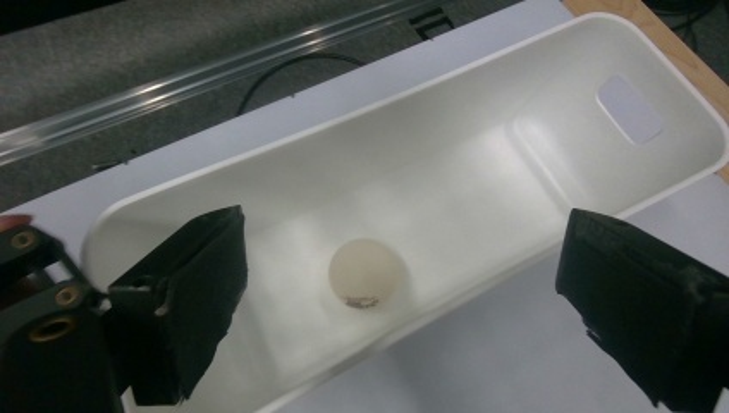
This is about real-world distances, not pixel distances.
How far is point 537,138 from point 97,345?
0.913ft

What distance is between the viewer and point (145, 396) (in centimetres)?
6.6

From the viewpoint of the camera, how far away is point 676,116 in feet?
0.616

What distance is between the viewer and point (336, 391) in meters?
0.214

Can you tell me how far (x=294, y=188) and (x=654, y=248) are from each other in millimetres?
168

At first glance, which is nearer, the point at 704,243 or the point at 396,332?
the point at 396,332

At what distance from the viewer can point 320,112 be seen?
283 mm

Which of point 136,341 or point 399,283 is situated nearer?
point 136,341

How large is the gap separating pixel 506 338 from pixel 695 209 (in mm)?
171

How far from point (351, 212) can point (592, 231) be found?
181 mm

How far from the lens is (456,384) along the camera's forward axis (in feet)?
0.716

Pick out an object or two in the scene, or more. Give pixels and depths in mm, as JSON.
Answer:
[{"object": "white tray", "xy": [552, 78], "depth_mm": 234}]

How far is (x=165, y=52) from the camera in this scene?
1.148 m

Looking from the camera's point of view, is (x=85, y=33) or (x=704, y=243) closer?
(x=704, y=243)

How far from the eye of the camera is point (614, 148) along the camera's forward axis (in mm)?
224

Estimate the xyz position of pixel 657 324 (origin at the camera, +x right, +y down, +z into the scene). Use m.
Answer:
(0.052, 0.021, 0.065)

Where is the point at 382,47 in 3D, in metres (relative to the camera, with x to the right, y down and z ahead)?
(0.059, -0.498, 1.172)

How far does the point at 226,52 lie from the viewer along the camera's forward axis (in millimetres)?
1154
